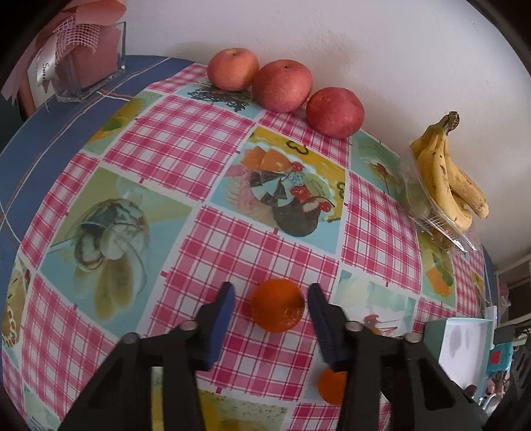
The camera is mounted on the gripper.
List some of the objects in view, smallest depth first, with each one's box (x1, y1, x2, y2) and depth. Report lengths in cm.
orange fruit: [318, 368, 347, 406]; 10.6 cm
orange fruit: [251, 279, 305, 333]; 11.4 cm
orange fruit: [241, 146, 266, 170]; 18.2 cm
orange fruit: [260, 149, 291, 172]; 18.8 cm
red apple: [207, 48, 260, 91]; 19.2 cm
red apple: [252, 59, 313, 112]; 19.2 cm
clear plastic container: [399, 147, 479, 252]; 19.7 cm
red apple: [306, 87, 364, 138]; 20.1 cm

